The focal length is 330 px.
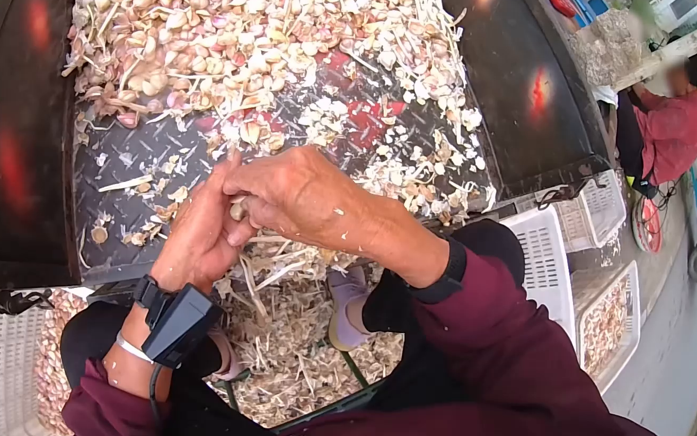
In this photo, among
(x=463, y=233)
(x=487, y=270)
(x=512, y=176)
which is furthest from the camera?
(x=512, y=176)

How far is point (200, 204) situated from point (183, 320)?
0.339 ft

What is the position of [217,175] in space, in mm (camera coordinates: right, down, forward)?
(-118, -39, 278)

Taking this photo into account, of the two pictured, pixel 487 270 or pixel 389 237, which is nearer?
pixel 389 237

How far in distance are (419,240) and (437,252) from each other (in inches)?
0.86

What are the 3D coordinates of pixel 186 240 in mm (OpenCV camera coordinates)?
(-135, 20, 251)

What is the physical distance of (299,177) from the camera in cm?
22.8

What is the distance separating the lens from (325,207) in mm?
234

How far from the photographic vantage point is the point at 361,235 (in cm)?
24.5

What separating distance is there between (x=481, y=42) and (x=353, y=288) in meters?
0.563

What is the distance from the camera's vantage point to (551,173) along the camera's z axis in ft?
1.377

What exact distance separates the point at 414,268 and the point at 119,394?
0.267m

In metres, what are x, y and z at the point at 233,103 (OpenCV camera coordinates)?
(-0.153, -0.157, 0.405)

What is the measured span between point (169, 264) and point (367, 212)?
6.69 inches

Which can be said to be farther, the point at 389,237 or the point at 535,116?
the point at 535,116

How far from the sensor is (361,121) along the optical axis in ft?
1.558

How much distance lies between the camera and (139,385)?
20.6cm

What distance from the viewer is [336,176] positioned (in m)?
0.245

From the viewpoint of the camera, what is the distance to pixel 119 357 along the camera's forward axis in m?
0.212

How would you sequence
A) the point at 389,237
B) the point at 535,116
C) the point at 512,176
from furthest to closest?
the point at 512,176 > the point at 535,116 > the point at 389,237

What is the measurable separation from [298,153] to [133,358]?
22.2 centimetres

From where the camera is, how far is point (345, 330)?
0.692 meters
